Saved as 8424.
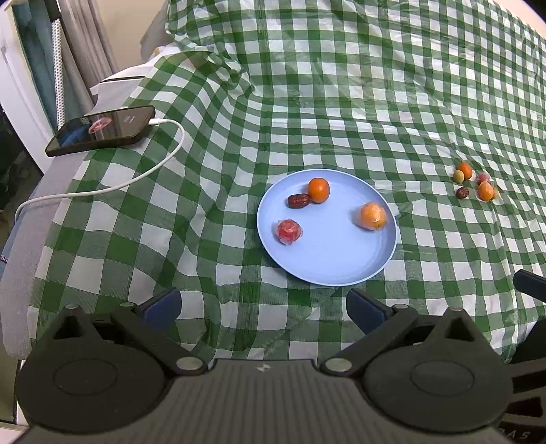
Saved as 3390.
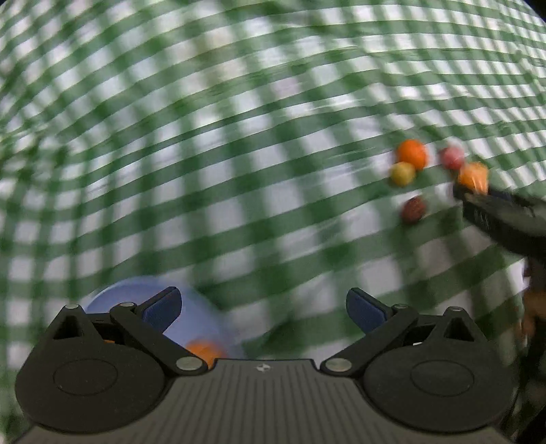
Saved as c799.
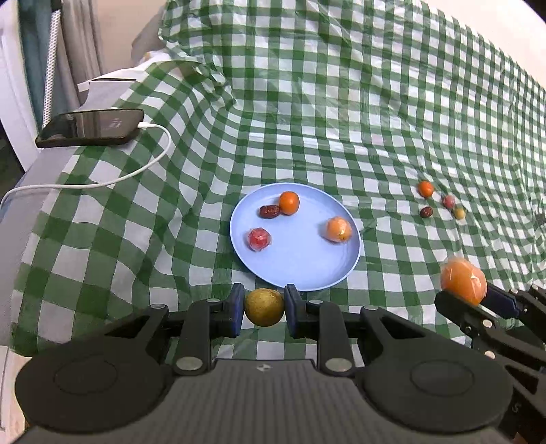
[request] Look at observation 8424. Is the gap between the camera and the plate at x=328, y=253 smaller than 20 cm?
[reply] no
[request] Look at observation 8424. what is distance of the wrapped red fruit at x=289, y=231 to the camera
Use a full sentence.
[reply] The wrapped red fruit at x=289, y=231 has a depth from the camera of 32.3 cm.
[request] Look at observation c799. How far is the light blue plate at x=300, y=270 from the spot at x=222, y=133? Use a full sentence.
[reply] The vector from the light blue plate at x=300, y=270 to the spot at x=222, y=133 has a length of 33.4 cm.
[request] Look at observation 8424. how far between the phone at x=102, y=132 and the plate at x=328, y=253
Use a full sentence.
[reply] Taking depth into account, the phone at x=102, y=132 and the plate at x=328, y=253 are 33.2 cm apart.
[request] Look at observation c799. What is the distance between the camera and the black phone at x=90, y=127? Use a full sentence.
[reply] The black phone at x=90, y=127 is at a depth of 25.4 cm.
